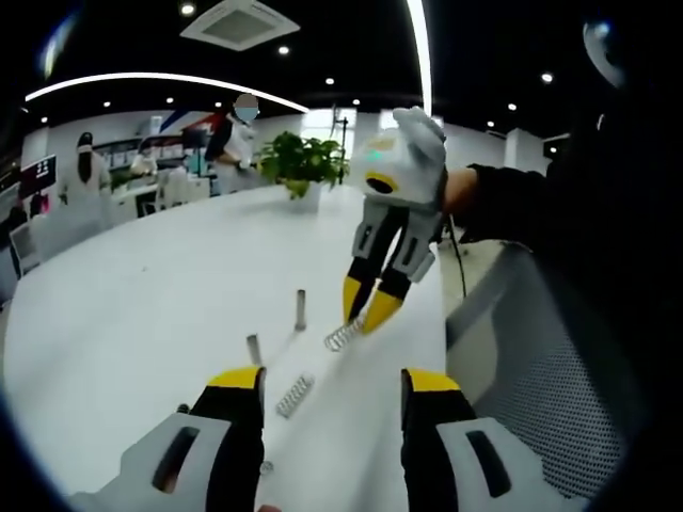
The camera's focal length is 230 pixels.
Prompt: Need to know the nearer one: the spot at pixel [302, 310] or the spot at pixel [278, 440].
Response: the spot at pixel [278, 440]

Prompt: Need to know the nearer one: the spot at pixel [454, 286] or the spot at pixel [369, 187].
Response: the spot at pixel [369, 187]

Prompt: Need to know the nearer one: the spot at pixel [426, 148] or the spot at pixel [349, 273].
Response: the spot at pixel [426, 148]

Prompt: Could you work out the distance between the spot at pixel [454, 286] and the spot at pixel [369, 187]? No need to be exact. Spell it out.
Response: two hundred thirteen centimetres

